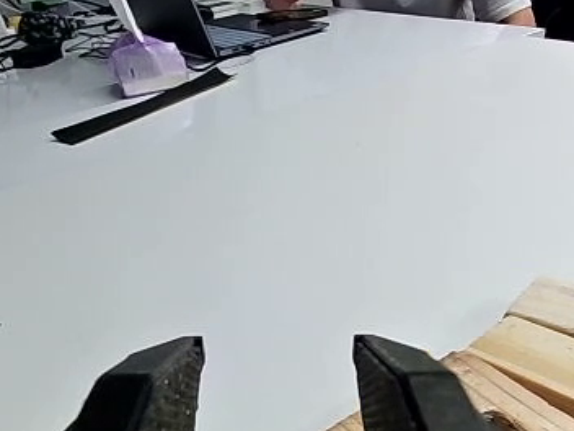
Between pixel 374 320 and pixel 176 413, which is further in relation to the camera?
pixel 374 320

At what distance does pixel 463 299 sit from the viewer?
11.33 inches

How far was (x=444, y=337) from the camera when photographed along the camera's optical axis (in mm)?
261

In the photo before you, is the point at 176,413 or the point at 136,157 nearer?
the point at 176,413

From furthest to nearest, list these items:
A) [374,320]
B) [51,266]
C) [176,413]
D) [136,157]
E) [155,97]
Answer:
[155,97]
[136,157]
[51,266]
[374,320]
[176,413]

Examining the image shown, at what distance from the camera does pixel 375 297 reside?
11.65 inches

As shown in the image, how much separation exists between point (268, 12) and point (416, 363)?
113.1 centimetres

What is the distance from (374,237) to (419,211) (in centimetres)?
4.9

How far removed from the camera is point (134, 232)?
15.52 inches

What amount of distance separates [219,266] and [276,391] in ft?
0.41

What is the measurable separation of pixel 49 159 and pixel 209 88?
0.833 ft

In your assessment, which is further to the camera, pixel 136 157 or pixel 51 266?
pixel 136 157

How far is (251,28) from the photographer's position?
100.1 centimetres

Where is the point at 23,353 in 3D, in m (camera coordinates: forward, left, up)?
(0.276, 0.156, -0.080)

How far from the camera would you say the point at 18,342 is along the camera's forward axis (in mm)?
286

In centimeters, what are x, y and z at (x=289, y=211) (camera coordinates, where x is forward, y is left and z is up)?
(40.1, -0.2, 0.2)

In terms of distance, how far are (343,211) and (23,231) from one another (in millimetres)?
268

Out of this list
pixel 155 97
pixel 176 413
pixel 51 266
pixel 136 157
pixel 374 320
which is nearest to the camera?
pixel 176 413

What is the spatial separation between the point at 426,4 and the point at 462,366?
1038 mm

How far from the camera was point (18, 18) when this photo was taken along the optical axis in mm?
1174

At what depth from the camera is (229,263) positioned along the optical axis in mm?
343

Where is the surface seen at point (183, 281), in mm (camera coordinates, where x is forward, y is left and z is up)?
(327, 70, -44)

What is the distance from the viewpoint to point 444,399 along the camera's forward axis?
66 mm
